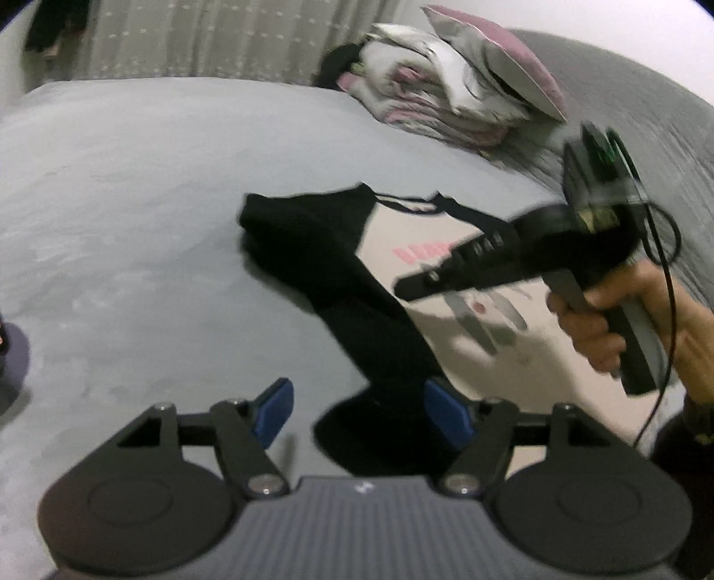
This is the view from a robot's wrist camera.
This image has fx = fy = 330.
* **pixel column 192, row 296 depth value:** 23.9 cm
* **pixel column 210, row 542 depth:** 4.0 cm
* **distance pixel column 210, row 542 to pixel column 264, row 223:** 25.9 cm
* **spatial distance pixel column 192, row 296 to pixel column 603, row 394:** 41.7 cm
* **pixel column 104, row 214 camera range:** 27.3 cm
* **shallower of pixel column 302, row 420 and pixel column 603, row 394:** Pixel column 302, row 420
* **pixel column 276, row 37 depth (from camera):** 176.0 cm
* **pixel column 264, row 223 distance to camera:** 26.7 cm
